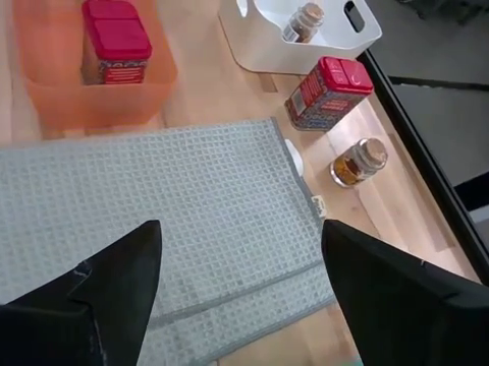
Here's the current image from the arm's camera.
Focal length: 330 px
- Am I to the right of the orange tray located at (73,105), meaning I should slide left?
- Yes.
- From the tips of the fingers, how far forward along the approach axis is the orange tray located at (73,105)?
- 0.189 metres or so.
